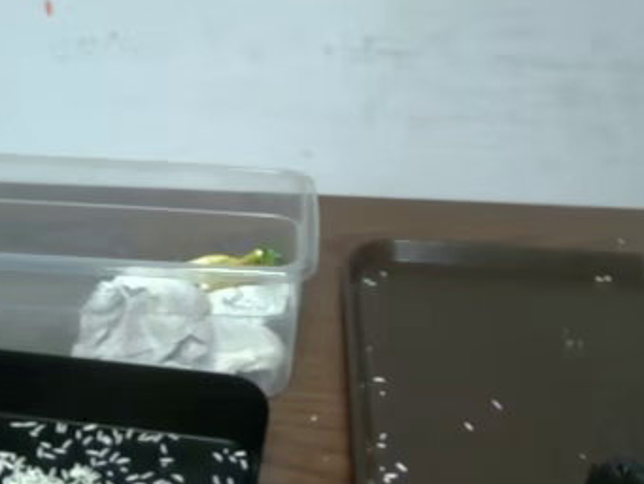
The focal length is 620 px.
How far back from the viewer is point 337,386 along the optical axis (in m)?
0.384

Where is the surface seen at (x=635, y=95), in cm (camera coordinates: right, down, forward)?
(29.2, -13.6, 59.2)

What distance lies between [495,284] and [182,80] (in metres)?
0.328

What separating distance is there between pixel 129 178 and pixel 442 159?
319 mm

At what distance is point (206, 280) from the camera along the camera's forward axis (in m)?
0.311

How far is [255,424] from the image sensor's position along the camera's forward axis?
0.325 meters

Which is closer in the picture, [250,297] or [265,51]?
[250,297]

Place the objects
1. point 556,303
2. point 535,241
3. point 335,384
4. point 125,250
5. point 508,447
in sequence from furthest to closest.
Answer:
1. point 535,241
2. point 556,303
3. point 125,250
4. point 335,384
5. point 508,447

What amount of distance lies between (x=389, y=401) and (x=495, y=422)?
63mm

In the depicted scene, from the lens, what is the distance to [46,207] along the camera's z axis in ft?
1.394

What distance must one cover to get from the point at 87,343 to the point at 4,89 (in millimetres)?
337

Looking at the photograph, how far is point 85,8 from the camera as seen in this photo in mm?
527

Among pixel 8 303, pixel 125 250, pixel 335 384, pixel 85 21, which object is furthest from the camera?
pixel 85 21

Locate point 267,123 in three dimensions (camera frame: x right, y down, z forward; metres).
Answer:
(-0.052, -0.111, 0.585)

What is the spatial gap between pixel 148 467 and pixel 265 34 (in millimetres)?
383

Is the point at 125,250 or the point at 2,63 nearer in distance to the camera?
the point at 125,250

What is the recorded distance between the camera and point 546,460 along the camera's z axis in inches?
13.45

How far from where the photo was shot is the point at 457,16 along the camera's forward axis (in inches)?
21.61

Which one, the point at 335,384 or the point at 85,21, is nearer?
the point at 335,384

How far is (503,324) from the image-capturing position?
0.451m

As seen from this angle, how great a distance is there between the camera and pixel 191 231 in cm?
43.6

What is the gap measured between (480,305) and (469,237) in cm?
11.3

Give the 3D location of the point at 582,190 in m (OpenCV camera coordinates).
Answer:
(0.263, -0.052, 0.637)
